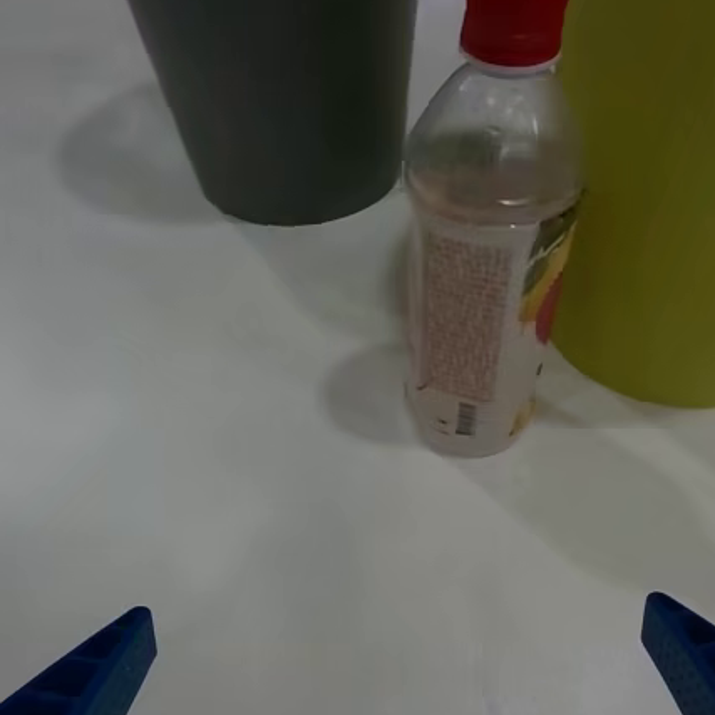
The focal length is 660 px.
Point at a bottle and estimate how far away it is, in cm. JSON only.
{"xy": [489, 210], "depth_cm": 22.0}
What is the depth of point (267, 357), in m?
0.380
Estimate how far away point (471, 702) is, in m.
0.262
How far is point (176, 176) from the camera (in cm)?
49.6
